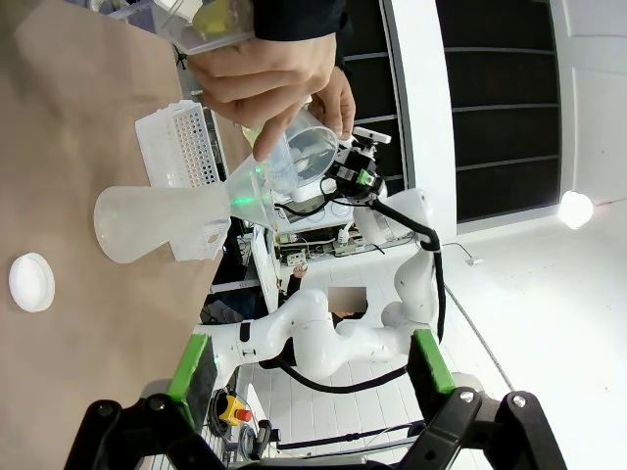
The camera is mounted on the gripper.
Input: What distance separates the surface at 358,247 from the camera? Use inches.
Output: Approx. 198.6 in.
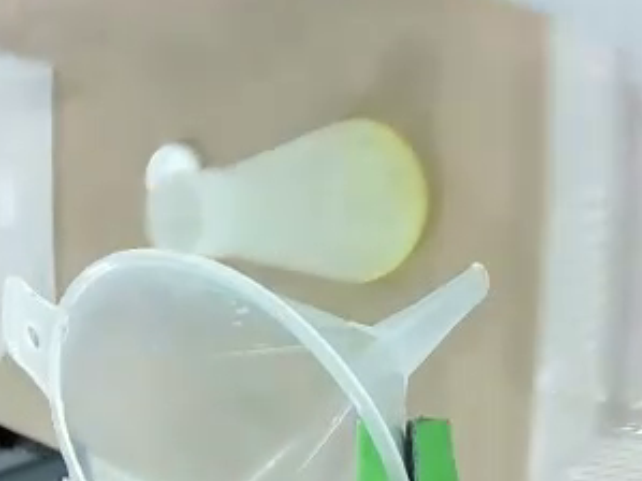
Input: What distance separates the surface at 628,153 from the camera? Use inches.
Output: Approx. 15.9 in.
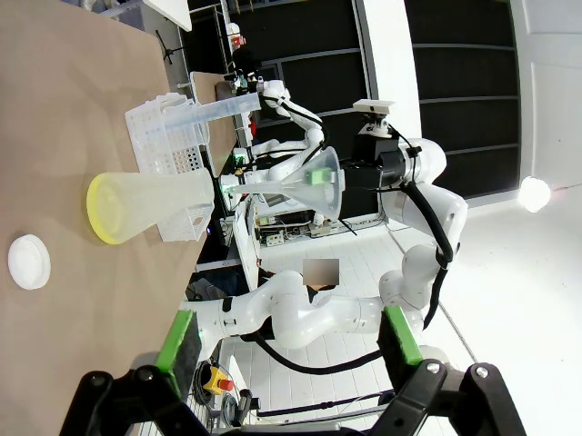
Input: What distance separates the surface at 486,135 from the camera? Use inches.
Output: Approx. 178.3 in.
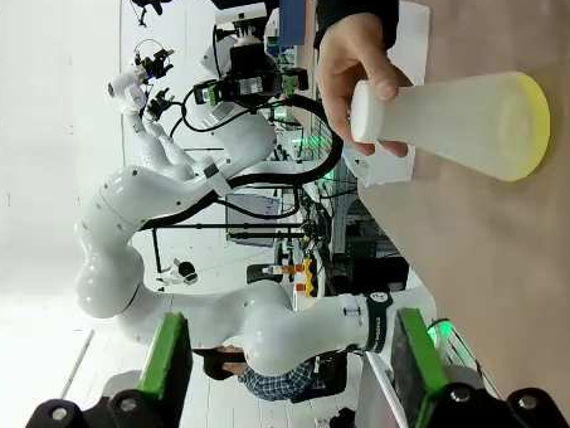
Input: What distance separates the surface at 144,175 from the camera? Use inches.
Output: Approx. 31.0 in.
